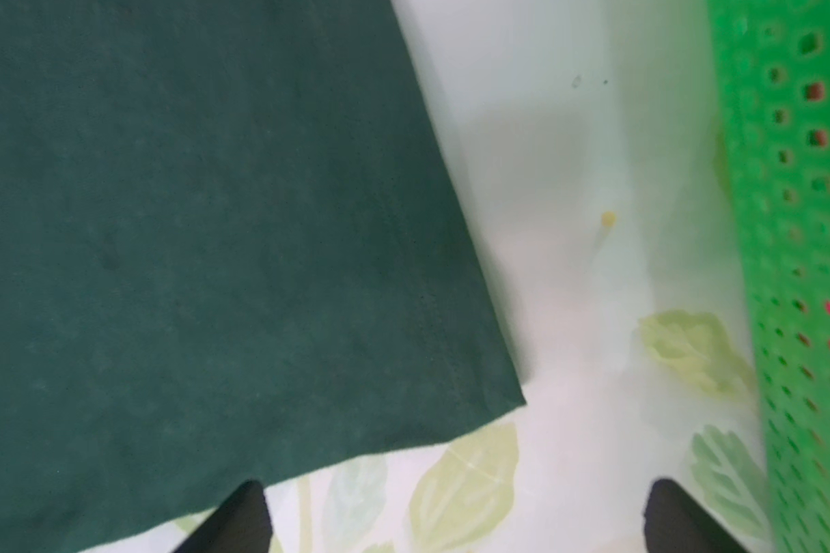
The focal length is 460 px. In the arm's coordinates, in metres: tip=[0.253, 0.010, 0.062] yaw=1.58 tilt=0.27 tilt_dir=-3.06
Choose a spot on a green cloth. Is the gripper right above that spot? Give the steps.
Green cloth: pixel (152, 291)
Where the gripper would land: (464, 372)
Offset right in the picture ~ -0.095 m
Offset up in the picture ~ 0.025 m
Picture right, in the arm's axes = (cos(yaw), sin(yaw)) = (cos(1.58), sin(1.58)) = (-0.009, 1.000)
Picture up, in the arm's axes = (-sin(yaw), cos(yaw)) = (-1.000, -0.009)
Move = offset right * picture right + offset up * picture up = -0.095 * (-0.009, 1.000) + 0.025 * (-1.000, -0.009) = (-0.024, -0.095) m
Goal = tip + move = (0.253, 0.010) + (-0.024, -0.095) = (0.229, -0.085) m
Distance to move = sqrt((-0.024)**2 + (-0.095)**2) = 0.098 m
Lined up (within 0.02 m)? 0.098 >= 0.02, so no
